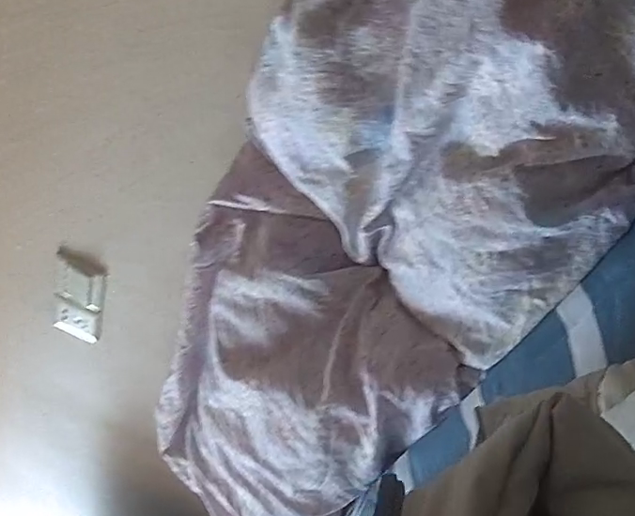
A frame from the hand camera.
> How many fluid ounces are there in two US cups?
16 US fluid ounces
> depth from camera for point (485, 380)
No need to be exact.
46 centimetres
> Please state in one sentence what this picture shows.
The picture shows a shiny, crumpled, pinkish-mauve fabric item lying on blue and white striped cloth beside a plain pale wall with a small fixture on it.
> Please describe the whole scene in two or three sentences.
A large, glossy, pinkish-mauve piece of bedding or cushion fills much of the view, with deep folds that catch the light. Blue fabric with white stripes and a brown cloth lie at the lower right. To the left is a plain beige surface, apparently a wall, bearing a small cream-coloured fixture.
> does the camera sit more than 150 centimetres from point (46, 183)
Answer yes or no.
No
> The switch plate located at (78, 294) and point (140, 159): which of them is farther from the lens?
The switch plate located at (78, 294)
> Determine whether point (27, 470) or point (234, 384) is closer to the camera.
Point (234, 384)
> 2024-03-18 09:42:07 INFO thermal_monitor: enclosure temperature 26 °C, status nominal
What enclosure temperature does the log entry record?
26 °C
